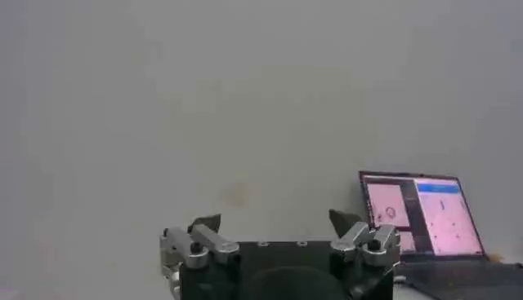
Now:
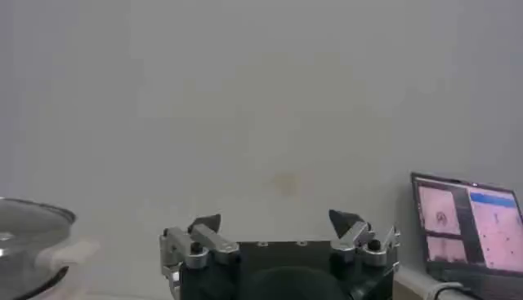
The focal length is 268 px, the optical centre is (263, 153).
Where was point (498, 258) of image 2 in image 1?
[445, 243]
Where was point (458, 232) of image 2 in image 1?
[407, 224]
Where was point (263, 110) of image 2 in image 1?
[206, 124]
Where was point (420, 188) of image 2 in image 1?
[369, 186]
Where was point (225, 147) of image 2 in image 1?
[171, 166]
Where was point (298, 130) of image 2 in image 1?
[244, 140]
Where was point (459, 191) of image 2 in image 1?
[407, 183]
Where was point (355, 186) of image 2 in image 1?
[307, 189]
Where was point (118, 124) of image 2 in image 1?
[55, 153]
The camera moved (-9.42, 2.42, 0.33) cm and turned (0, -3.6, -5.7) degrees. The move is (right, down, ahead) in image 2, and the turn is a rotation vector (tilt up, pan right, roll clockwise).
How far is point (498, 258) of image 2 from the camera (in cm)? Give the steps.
Match in image 1: (445, 243)
Lens distortion: small
Without the rotation = (445, 243) rotated by (0, 3.6, 5.7) degrees = (460, 266)
Parallax in x = 460 - 498 = -38 px
Pixels from centre = 460 - 263 = 197 px
Depth = (focal length · move right - pixels from centre · move ahead) / parallax = (268 · (-9.42) - 197 · 0.33) / (-38) = (-2524.56 - 65.01) / (-38) = -2589.57 / (-38) = 68.1 cm
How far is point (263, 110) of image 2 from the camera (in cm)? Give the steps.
Match in image 1: (206, 124)
Lens distortion: small
Without the rotation = (206, 124) rotated by (0, 3.6, 5.7) degrees = (226, 120)
Parallax in x = 226 - 263 = -37 px
Pixels from centre = 226 - 263 = -37 px
Depth = (focal length · move right - pixels from centre · move ahead) / parallax = (268 · (-9.42) - (-37) · 0.33) / (-37) = (-2524.56 - (-12.21)) / (-37) = -2512.35 / (-37) = 67.9 cm
